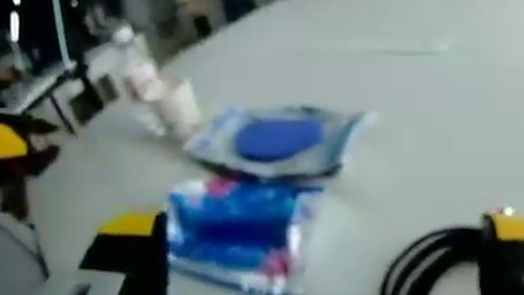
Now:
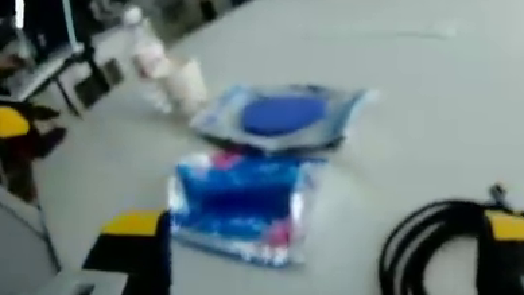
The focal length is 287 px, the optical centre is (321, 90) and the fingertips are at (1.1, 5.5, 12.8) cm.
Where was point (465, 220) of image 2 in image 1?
[466, 245]
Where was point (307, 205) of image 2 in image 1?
[305, 237]
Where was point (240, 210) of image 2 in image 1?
[237, 240]
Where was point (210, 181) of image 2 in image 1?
[205, 210]
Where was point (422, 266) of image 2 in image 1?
out of view
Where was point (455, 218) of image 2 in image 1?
[457, 244]
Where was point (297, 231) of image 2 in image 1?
[295, 262]
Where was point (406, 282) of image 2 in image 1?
out of view
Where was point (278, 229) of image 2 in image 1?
[275, 260]
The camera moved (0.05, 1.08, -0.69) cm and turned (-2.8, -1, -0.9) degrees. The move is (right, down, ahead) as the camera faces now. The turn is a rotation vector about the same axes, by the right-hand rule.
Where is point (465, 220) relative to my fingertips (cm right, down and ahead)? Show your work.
Match in image 1: (466, 245)
Lens distortion: too large to triangulate
Depth by eye ≈ 16.4 cm
Right of the camera ≈ 9.9 cm
Down from the camera ≈ 8.9 cm
From the fingertips = (right, down, depth) - fingertips = (9.9, 8.9, 16.4) - (1.1, 5.5, 12.8) = (8.8, 3.4, 3.6) cm
Would the fingertips close on that exact spot? no
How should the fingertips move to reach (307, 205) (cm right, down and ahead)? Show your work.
Match in image 1: (305, 237)
Lens distortion: too large to triangulate
Depth by eye ≈ 22.0 cm
Right of the camera ≈ -1.1 cm
Down from the camera ≈ 9.4 cm
From the fingertips = (right, down, depth) - fingertips = (-1.1, 9.4, 22.0) - (1.1, 5.5, 12.8) = (-2.2, 3.9, 9.2) cm
Would the fingertips close on that exact spot? no
